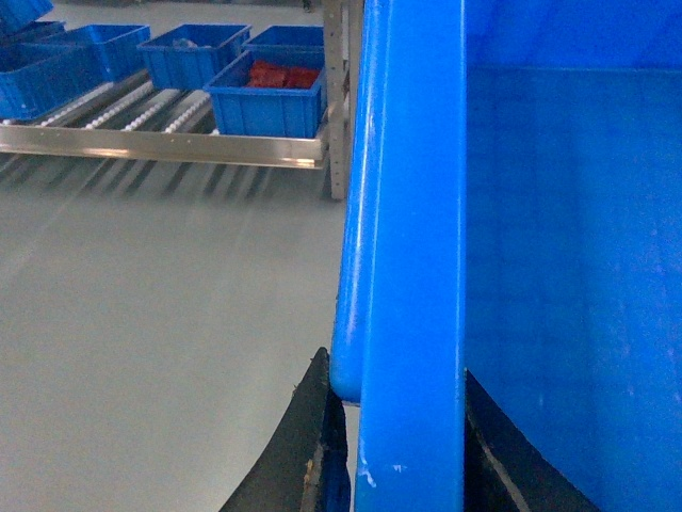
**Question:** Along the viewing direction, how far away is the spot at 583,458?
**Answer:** It's about 0.203 m away.

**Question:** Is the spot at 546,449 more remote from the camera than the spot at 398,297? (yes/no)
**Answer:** yes

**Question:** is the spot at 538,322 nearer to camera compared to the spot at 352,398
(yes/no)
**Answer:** no

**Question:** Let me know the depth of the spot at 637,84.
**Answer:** Around 0.261 m.

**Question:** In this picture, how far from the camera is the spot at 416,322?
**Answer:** Maybe 0.067 m.

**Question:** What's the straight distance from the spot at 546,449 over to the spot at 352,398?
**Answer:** Just about 0.163 m.

